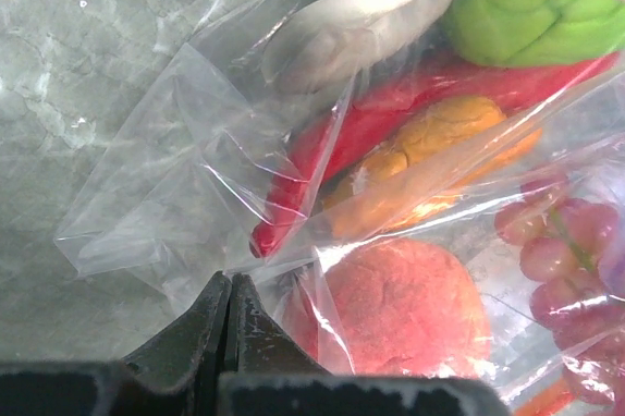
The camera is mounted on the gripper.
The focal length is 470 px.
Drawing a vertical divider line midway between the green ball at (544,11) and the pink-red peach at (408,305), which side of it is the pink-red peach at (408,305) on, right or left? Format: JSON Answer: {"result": "left"}
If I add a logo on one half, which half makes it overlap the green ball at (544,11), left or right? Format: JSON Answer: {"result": "right"}
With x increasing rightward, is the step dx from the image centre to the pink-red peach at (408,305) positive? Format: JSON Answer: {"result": "yes"}
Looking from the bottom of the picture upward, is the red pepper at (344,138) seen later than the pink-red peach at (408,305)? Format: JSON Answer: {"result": "yes"}
